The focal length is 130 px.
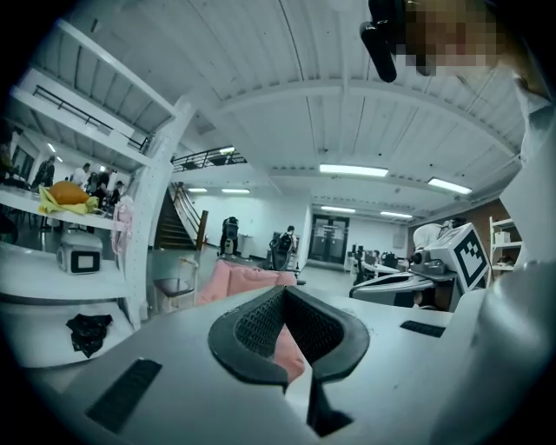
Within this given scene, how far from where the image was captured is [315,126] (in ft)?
5.89

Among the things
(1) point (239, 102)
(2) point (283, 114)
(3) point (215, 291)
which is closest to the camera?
(3) point (215, 291)

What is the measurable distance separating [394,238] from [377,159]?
3.83 m

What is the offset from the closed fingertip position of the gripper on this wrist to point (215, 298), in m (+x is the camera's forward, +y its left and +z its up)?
(0.628, 0.450, -0.468)

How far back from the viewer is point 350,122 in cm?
153.6

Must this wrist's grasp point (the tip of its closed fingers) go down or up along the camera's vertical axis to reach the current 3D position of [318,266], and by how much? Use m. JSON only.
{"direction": "down", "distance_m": 1.763}

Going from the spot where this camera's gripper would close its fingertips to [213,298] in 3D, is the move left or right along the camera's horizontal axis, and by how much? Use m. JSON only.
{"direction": "left", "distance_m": 0.456}

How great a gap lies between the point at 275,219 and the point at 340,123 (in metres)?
3.25

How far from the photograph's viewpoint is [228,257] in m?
3.66

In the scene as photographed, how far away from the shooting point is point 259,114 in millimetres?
1710

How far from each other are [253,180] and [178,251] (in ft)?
10.31

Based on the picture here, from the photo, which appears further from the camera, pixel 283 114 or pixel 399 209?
pixel 399 209

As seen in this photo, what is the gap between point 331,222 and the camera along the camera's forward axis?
503.5 cm

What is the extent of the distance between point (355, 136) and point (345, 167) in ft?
1.79

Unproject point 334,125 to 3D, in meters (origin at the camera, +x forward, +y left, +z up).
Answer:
(1.691, -0.808, 1.465)

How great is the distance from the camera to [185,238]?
3455 millimetres

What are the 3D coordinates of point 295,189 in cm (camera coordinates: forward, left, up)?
(441.9, -48.5, 104.1)

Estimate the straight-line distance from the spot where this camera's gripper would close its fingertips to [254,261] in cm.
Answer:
412.2

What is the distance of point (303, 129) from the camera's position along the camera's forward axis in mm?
1919

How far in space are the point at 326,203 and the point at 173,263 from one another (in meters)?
4.81

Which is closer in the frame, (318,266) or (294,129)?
(294,129)

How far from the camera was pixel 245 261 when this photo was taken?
3716mm

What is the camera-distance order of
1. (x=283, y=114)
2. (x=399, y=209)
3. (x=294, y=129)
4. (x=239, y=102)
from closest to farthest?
(x=239, y=102)
(x=283, y=114)
(x=294, y=129)
(x=399, y=209)

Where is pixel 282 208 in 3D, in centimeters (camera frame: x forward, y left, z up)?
(436.1, -3.7, 40.2)

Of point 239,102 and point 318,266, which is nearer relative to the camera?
point 239,102

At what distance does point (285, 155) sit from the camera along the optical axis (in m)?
2.70

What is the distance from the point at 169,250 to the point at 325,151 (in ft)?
14.04
